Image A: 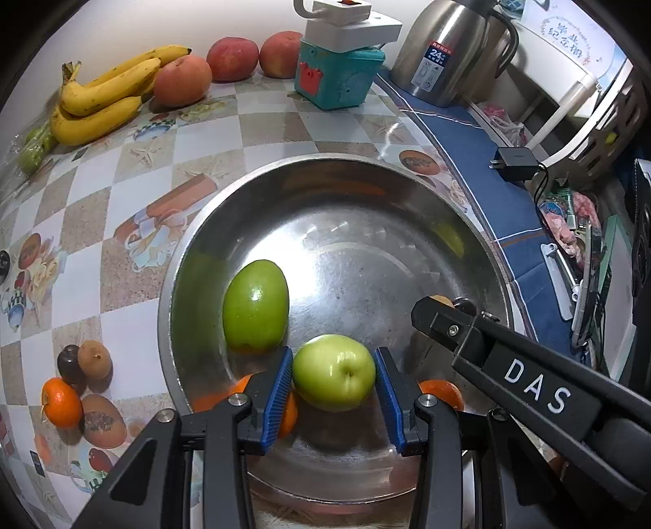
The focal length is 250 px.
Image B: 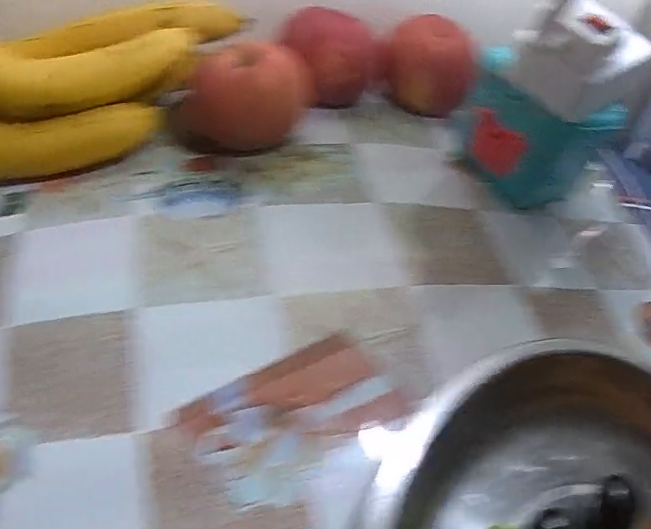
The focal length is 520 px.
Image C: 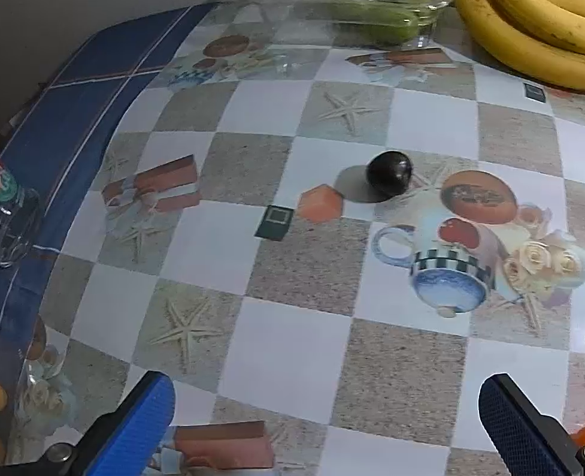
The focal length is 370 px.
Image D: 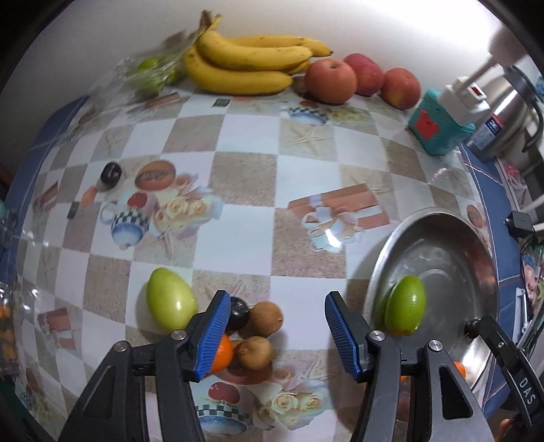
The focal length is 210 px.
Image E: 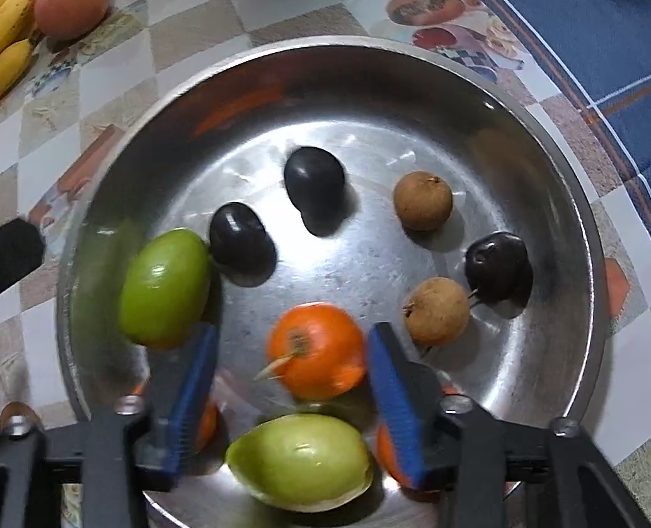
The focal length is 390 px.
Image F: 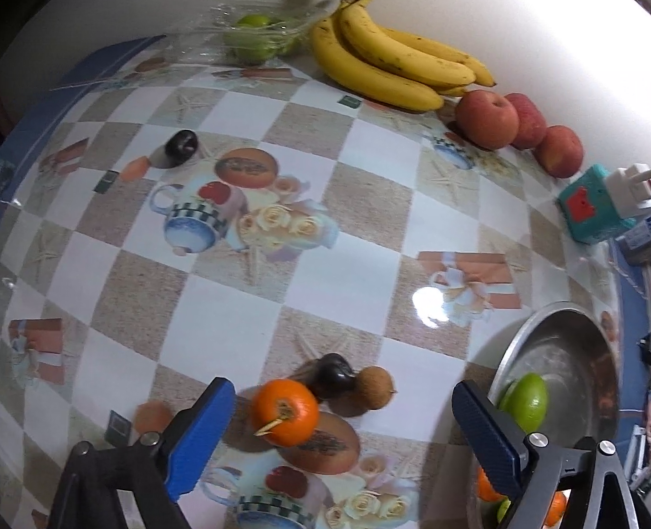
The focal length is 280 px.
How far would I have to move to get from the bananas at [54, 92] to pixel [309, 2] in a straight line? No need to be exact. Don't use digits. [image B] twenty-one centimetres
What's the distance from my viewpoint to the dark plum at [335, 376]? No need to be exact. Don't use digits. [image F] fourteen centimetres
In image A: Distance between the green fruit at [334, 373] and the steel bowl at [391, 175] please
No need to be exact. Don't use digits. fifteen centimetres
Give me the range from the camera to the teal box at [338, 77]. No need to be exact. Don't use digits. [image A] twenty centimetres
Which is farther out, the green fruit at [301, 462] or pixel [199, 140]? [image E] pixel [199, 140]
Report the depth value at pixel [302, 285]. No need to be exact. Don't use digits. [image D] seventeen centimetres
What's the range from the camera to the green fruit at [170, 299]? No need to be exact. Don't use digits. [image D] thirteen centimetres
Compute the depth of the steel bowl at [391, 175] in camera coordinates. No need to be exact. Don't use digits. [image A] eighteen centimetres
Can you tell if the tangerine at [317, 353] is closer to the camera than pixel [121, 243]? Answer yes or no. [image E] yes
